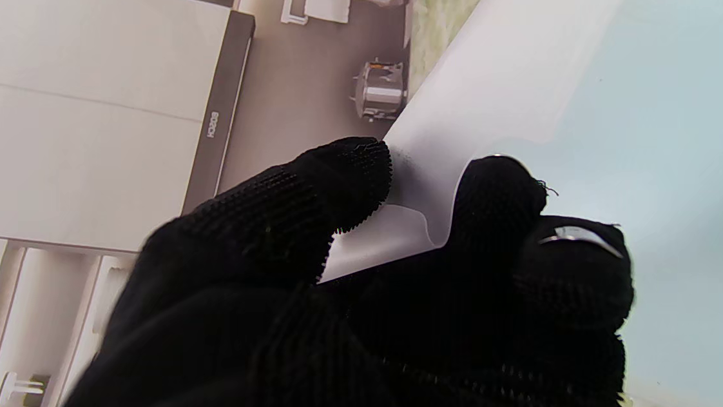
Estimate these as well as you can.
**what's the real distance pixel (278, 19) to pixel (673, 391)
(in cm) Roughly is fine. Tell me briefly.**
The straight-line distance between pixel (278, 19) and pixel (673, 391) is 75 cm.

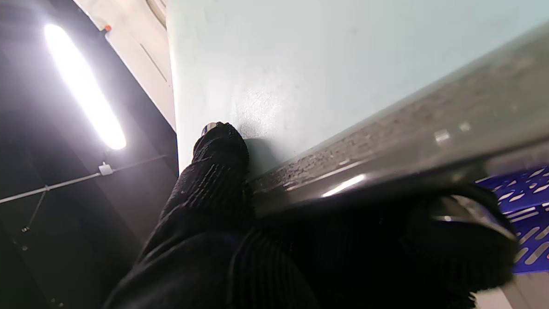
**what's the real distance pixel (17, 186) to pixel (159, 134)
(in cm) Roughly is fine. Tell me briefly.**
The straight-line distance between pixel (17, 186) and pixel (159, 134) is 102 cm.

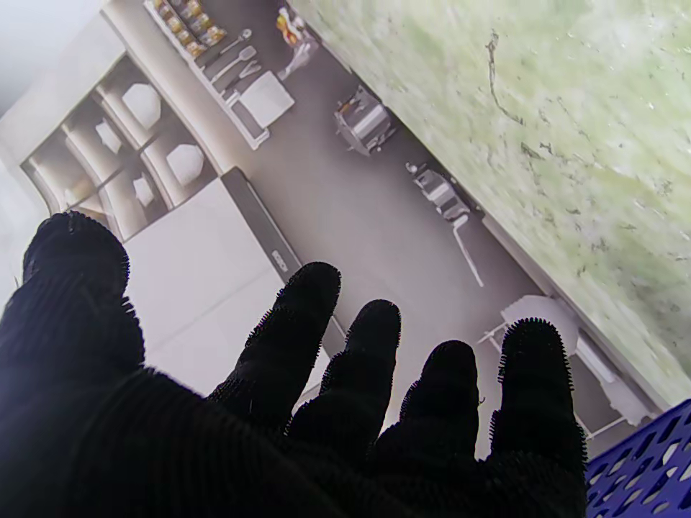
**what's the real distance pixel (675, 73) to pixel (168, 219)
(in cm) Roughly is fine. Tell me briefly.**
The straight-line distance between pixel (675, 73) and pixel (168, 219) is 80 cm.

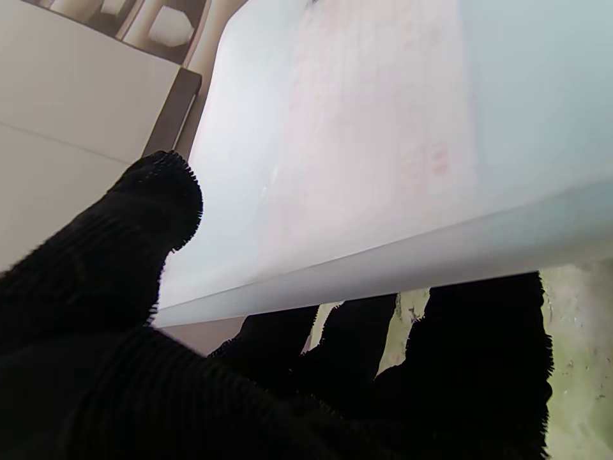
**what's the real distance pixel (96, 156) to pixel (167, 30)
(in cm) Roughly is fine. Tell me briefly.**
The straight-line distance between pixel (96, 156) and pixel (167, 30) is 30 cm.

